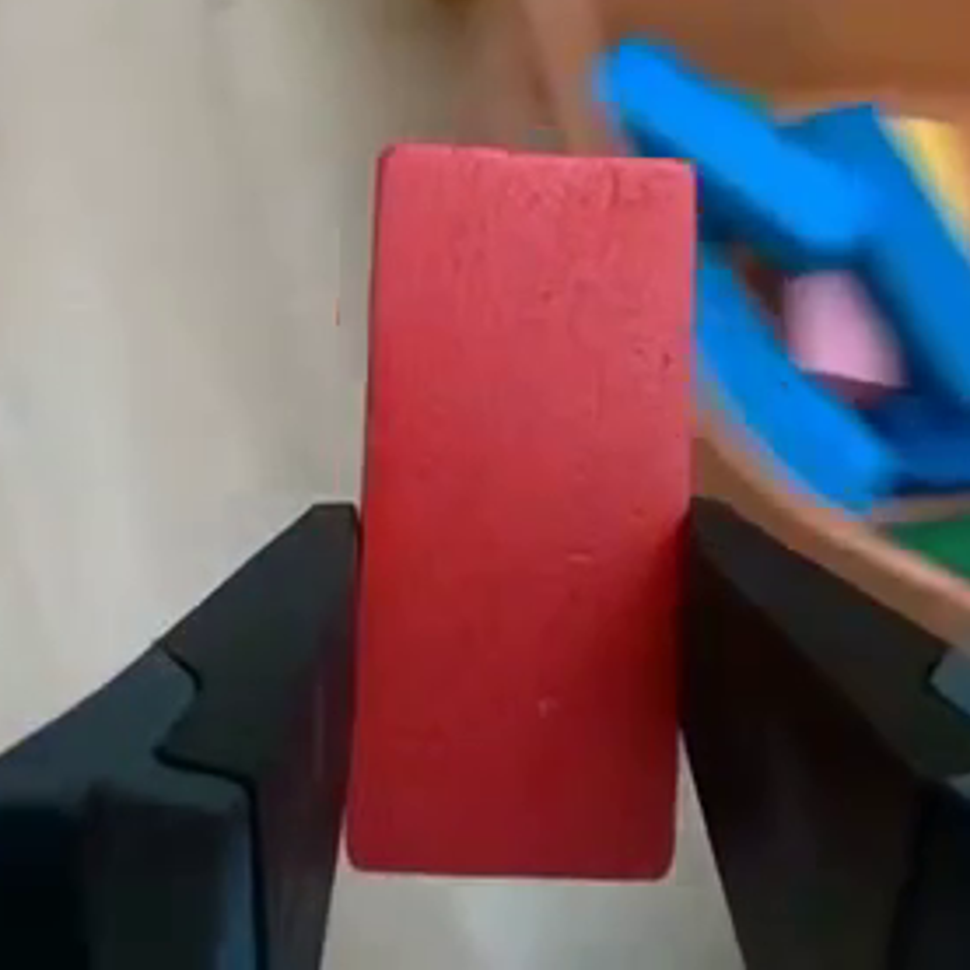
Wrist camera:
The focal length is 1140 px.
> Need the red block at 530,246's length.
a: 11.9 cm
b: 5.9 cm
b
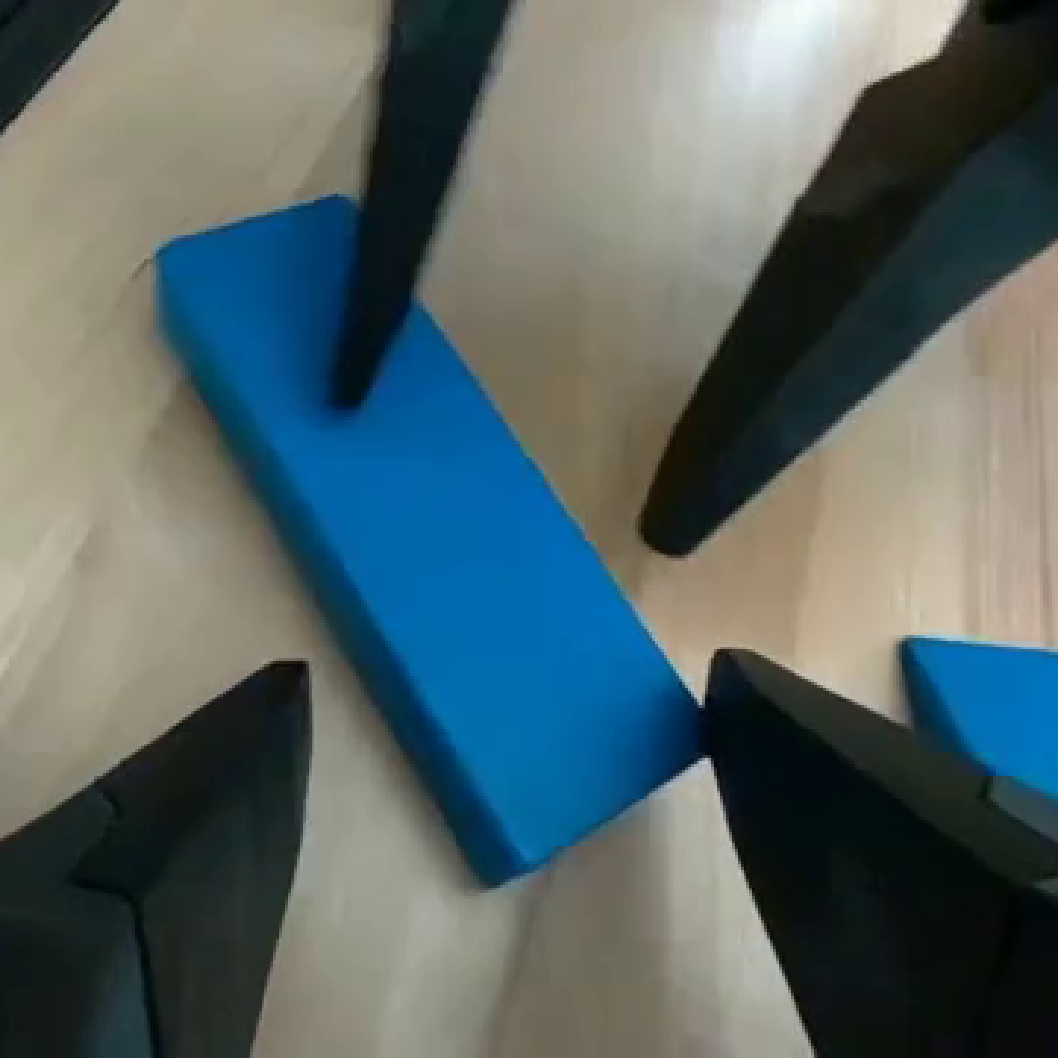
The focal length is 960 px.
> Need the blue block at 536,703's length.
a: 17.9 cm
b: 8.3 cm
b
